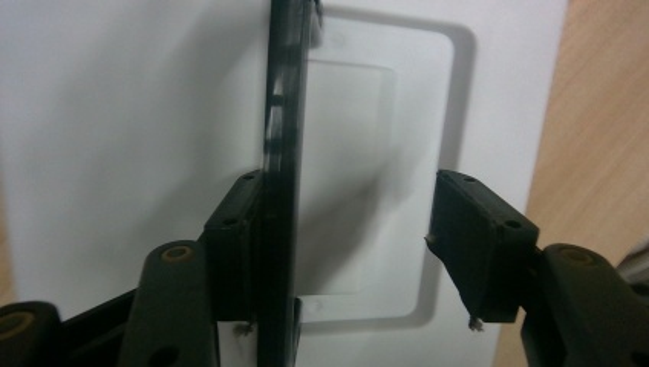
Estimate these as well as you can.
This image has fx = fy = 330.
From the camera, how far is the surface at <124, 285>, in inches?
Around 4.3in.
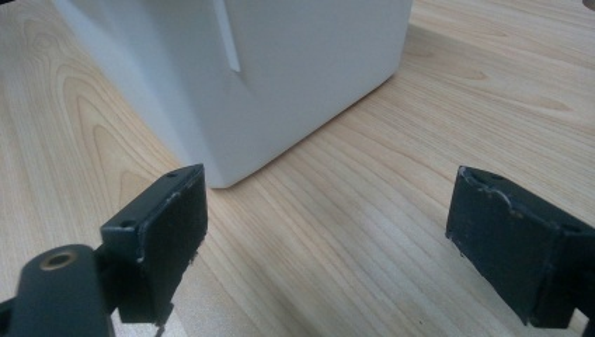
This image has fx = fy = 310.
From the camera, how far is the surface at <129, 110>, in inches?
Around 8.7in.
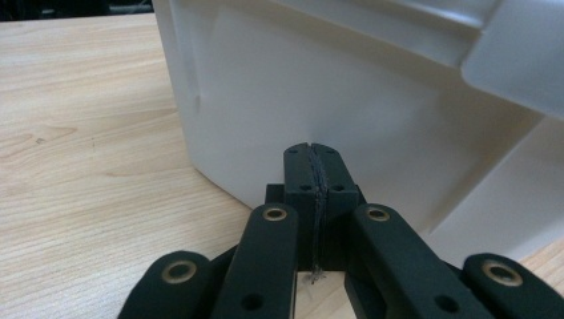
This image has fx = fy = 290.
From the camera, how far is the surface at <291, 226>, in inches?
Around 2.7in.
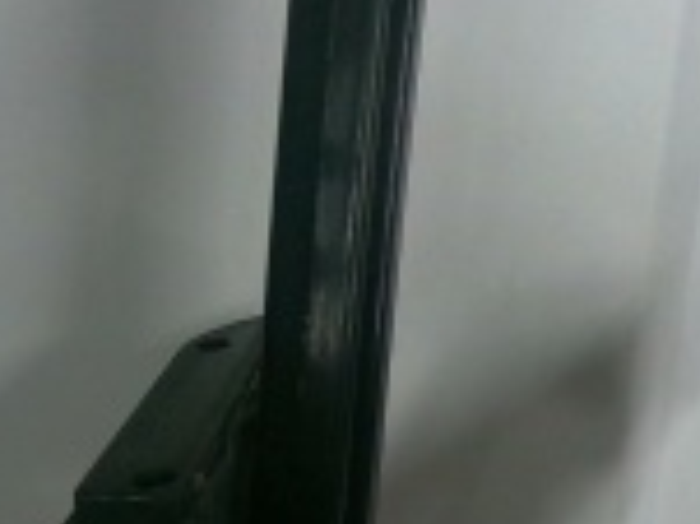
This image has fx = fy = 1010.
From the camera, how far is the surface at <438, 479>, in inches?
Around 4.9in.
